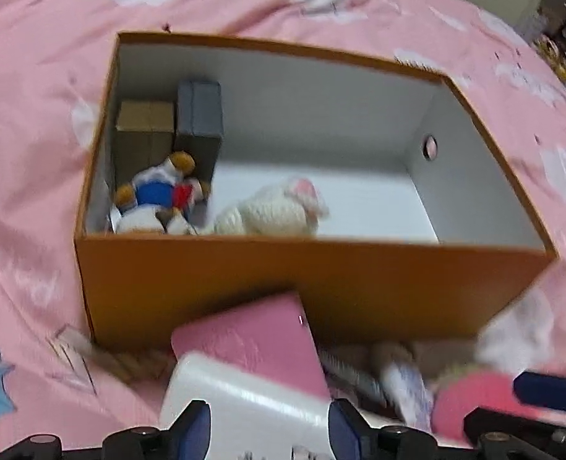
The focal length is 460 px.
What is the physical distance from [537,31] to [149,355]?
16.032 feet

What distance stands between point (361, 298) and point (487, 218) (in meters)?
0.155

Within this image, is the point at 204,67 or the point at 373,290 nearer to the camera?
the point at 373,290

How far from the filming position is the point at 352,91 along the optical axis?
1.354 ft

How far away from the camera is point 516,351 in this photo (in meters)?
0.354

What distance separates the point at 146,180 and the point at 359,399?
0.692 ft

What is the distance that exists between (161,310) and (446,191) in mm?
289

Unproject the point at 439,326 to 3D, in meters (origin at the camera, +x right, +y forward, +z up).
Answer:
(0.120, 0.332, -0.070)

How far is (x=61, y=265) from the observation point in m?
0.281

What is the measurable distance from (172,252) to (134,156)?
0.151 meters

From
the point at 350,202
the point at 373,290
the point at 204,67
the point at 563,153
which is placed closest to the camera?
the point at 373,290

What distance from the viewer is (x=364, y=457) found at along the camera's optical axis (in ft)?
0.330

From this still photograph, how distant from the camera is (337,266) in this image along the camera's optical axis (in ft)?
0.816

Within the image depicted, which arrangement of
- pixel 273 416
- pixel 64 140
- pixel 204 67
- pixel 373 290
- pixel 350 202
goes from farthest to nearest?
pixel 350 202, pixel 204 67, pixel 64 140, pixel 373 290, pixel 273 416

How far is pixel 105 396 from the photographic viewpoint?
22.9 cm

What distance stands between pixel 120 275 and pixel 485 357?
11.79 inches

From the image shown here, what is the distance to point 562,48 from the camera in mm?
3754

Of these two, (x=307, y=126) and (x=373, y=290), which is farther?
(x=307, y=126)

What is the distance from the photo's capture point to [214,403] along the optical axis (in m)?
0.209

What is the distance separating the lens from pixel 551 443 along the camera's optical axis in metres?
0.139

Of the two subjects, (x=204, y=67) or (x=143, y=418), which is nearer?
(x=143, y=418)

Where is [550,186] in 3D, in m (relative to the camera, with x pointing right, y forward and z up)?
(0.316, 0.484, 0.063)

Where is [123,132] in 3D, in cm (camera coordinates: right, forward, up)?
(-11.8, 32.6, 7.6)
